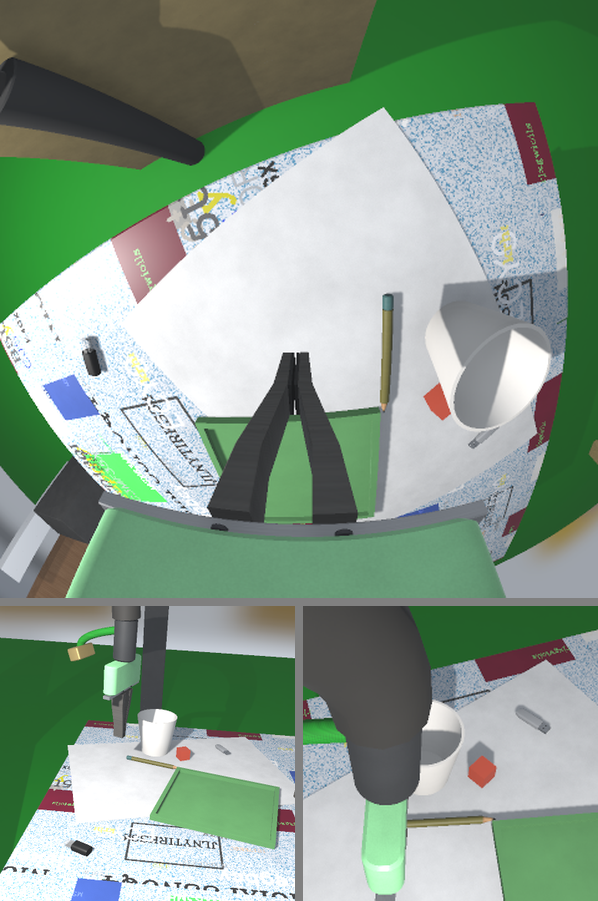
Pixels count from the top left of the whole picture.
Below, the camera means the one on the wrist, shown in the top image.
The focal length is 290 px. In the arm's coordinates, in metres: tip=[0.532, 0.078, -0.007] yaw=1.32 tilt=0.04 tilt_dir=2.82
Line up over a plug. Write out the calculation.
Plug: at (90, 357)
Where the gripper would land: (300, 311)
Error right in the image ≈ -0.229 m
Error up in the image ≈ -0.045 m
Image right, in the arm's axes = (cos(yaw), sin(yaw)) = (cos(1.32), sin(1.32)) = (0.248, 0.969)
Image up, in the arm's axes = (-sin(yaw), cos(yaw)) = (-0.969, 0.248)
Move = error right × image right + error up × image up = -0.229 × (0.248, 0.969) + (-0.045) × (-0.969, 0.248) = (-0.013, -0.233) m
Target = tip + move = (0.532, 0.078) + (-0.013, -0.233) = (0.519, -0.155) m
Distance to move = √((-0.013)² + (-0.233)²) = 0.233 m
Already lined up (within 0.02 m)? 0.233 ≥ 0.02, so no
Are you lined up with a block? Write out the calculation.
Block: at (438, 401)
Where the gripper would land: (300, 311)
Error right in the image ≈ 0.127 m
Error up in the image ≈ -0.087 m
Image right, in the arm's axes = (cos(yaw), sin(yaw)) = (cos(1.32), sin(1.32)) = (0.248, 0.969)
Image up, in the arm's axes = (-sin(yaw), cos(yaw)) = (-0.969, 0.248)
Move = error right × image right + error up × image up = 0.127 × (0.248, 0.969) + (-0.087) × (-0.969, 0.248) = (0.116, 0.101) m
Target = tip + move = (0.532, 0.078) + (0.116, 0.101) = (0.648, 0.179) m
Distance to move = √(0.116² + 0.101²) = 0.154 m
Lined up (within 0.02 m)? 0.154 ≥ 0.02, so no
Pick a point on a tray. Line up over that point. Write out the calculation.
Tray: at (295, 465)
Where the gripper would land: (300, 311)
Error right in the image ≈ -0.013 m
Error up in the image ≈ -0.186 m
Image right, in the arm's axes = (cos(yaw), sin(yaw)) = (cos(1.32), sin(1.32)) = (0.248, 0.969)
Image up, in the arm's axes = (-sin(yaw), cos(yaw)) = (-0.969, 0.248)
Move = error right × image right + error up × image up = -0.013 × (0.248, 0.969) + (-0.186) × (-0.969, 0.248) = (0.177, -0.059) m
Target = tip + move = (0.532, 0.078) + (0.177, -0.059) = (0.709, 0.019) m
Distance to move = √(0.177² + (-0.059)²) = 0.187 m
Already lined up (within 0.02 m)? 0.187 ≥ 0.02, so no
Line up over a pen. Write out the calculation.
Pen: at (386, 349)
Where the gripper would land: (300, 311)
Error right in the image ≈ 0.072 m
Error up in the image ≈ -0.033 m
Image right, in the arm's axes = (cos(yaw), sin(yaw)) = (cos(1.32), sin(1.32)) = (0.248, 0.969)
Image up, in the arm's axes = (-sin(yaw), cos(yaw)) = (-0.969, 0.248)
Move = error right × image right + error up × image up = 0.072 × (0.248, 0.969) + (-0.033) × (-0.969, 0.248) = (0.050, 0.062) m
Target = tip + move = (0.532, 0.078) + (0.050, 0.062) = (0.582, 0.140) m
Distance to move = √(0.050² + 0.062²) = 0.080 m
Already lined up (within 0.02 m)? 0.080 ≥ 0.02, so no
